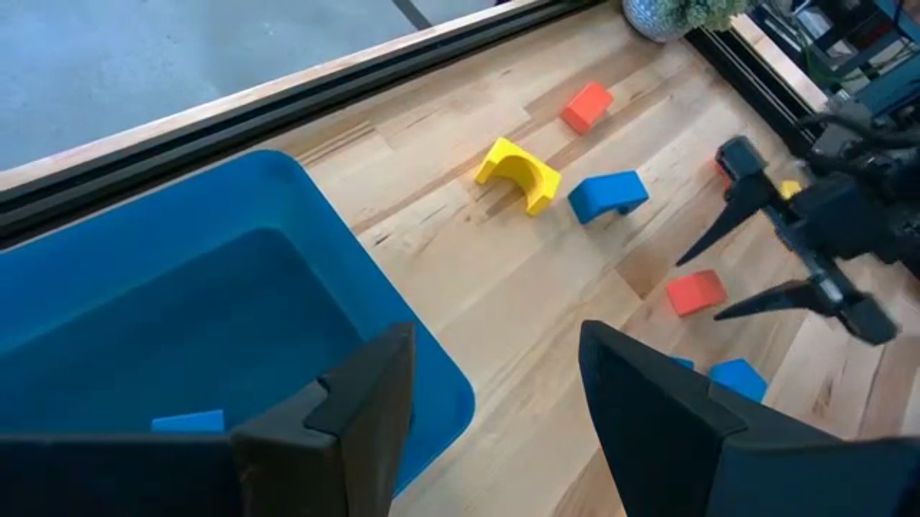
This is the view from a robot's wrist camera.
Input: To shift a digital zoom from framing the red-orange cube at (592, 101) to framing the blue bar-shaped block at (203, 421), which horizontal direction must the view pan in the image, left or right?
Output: left
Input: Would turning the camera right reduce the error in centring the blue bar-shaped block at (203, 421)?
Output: no
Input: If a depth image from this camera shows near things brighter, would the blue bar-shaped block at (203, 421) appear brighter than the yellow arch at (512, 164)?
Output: yes
